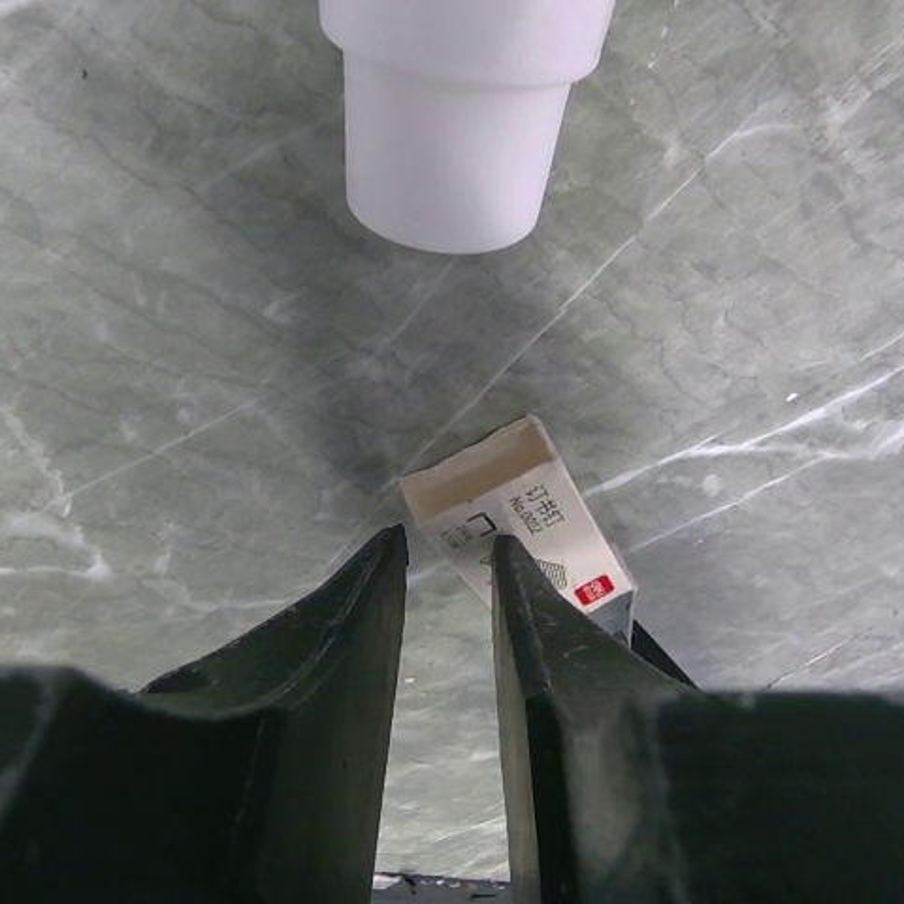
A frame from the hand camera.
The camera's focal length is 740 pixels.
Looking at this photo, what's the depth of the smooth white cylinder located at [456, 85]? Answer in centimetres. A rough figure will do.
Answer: 7 centimetres
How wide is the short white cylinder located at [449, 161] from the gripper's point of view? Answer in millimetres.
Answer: 23 millimetres
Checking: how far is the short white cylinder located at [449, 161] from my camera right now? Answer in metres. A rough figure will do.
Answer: 0.08 metres
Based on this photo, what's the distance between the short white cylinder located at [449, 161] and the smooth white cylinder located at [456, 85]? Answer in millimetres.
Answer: 8 millimetres
